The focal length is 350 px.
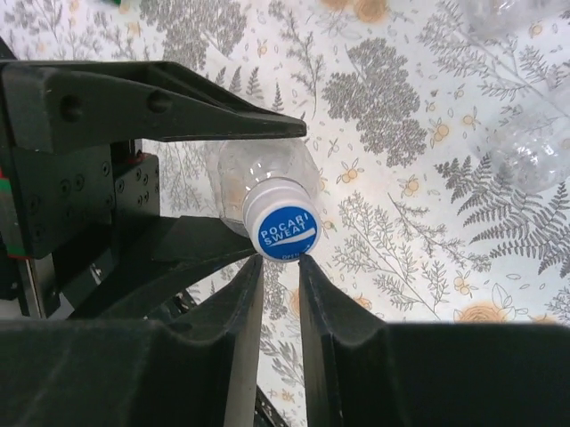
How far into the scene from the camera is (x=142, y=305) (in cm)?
15.3

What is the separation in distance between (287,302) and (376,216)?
133mm

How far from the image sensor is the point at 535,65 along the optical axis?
31.8cm

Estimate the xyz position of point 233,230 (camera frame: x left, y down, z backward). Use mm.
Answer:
(28, 7, -192)

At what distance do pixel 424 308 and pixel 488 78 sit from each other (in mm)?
230

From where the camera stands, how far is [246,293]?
0.099 meters

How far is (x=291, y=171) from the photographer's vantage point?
0.521ft

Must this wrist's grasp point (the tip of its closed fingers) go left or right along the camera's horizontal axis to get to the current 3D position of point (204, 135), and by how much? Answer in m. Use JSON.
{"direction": "left", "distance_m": 0.032}

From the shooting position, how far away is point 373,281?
0.362 meters

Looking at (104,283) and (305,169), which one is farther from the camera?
(305,169)

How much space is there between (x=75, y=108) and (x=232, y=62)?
310 millimetres

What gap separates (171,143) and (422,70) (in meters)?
0.278

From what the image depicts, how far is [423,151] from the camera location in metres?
0.344

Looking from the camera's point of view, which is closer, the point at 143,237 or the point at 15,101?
the point at 15,101

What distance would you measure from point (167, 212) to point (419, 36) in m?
0.325

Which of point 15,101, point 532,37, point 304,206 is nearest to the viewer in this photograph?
point 15,101

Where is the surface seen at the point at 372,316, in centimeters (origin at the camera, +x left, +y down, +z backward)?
(-2.0, 2.3, -8.2)

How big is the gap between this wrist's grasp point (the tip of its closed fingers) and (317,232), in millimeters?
20

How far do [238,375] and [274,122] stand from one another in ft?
0.383

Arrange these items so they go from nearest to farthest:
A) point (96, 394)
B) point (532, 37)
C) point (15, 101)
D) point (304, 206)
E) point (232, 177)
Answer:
point (96, 394)
point (15, 101)
point (304, 206)
point (232, 177)
point (532, 37)

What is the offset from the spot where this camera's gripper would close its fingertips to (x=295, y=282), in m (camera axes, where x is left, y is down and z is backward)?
(-0.012, 0.051, -0.231)

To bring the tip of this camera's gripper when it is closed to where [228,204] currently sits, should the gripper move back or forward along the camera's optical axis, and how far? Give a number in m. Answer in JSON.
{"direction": "forward", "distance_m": 0.028}

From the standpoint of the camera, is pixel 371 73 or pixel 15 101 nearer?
pixel 15 101

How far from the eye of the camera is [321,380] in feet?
0.231

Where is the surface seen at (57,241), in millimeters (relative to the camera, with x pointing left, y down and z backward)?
(81, 9, -123)

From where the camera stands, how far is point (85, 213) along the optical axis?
137 millimetres

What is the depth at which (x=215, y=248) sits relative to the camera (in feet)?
0.588
